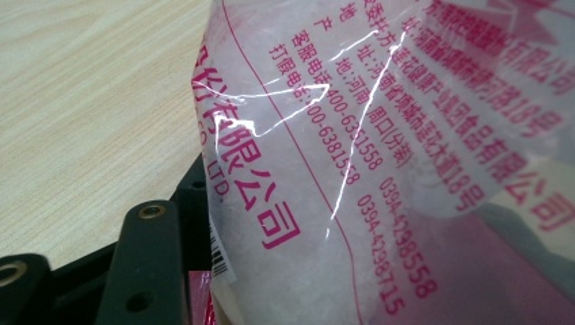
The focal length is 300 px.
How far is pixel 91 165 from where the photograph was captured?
11.4cm

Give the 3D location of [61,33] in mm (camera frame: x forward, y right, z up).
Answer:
(149, -116, 66)

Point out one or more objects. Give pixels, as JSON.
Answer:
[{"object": "film", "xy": [380, 163]}]

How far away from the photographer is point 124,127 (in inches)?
4.83

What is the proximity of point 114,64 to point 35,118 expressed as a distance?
40 millimetres

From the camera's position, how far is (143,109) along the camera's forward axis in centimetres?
12.8

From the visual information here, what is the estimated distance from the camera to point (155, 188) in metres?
0.110

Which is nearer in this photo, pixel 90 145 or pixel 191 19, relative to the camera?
pixel 90 145

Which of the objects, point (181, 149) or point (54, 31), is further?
point (54, 31)

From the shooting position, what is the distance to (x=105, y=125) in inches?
4.85

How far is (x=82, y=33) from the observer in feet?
0.491

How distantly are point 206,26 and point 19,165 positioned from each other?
91 millimetres

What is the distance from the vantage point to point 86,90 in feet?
0.434

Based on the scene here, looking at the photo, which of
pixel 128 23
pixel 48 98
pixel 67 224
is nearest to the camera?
pixel 67 224

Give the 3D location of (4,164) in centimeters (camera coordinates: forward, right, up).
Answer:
(11.4, -11.0, -0.1)

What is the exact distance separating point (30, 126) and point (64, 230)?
53 millimetres

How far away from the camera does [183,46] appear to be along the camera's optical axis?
0.479 feet

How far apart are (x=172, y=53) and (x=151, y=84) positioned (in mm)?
21
